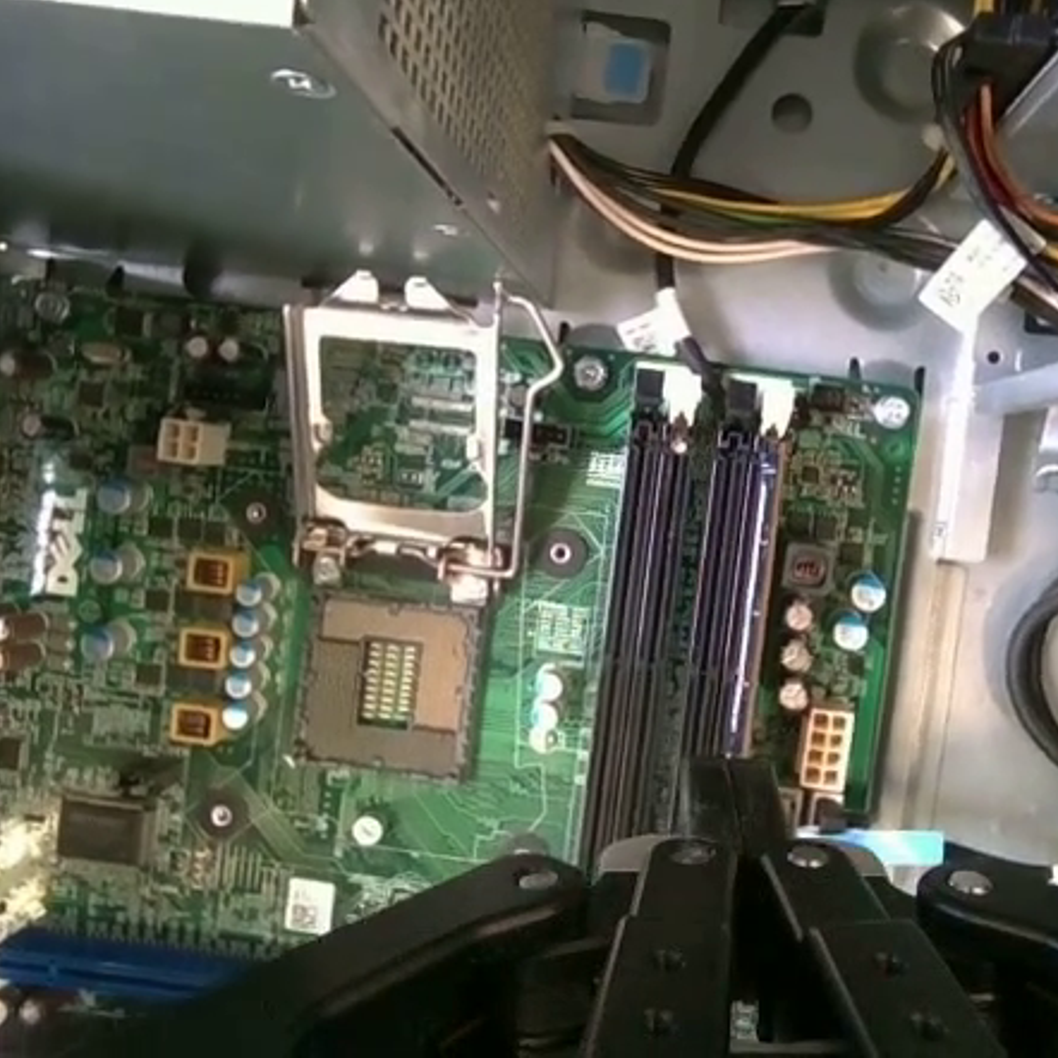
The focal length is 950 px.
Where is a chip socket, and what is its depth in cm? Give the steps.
Position in the image: (388, 664)
Edges: (379, 765), (400, 603)
Size in pixels = √((400 - 379)² + (765 - 603)²) = 163 px
Real size ≈ 3.9 cm
Depth = focal length × real size / size in pixels = 950 × 3.9 / 163 = 22.7 cm
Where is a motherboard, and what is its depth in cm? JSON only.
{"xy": [314, 609], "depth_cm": 22.5}
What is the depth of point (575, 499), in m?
0.23
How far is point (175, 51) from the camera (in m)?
0.09
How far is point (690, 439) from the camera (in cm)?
21.6
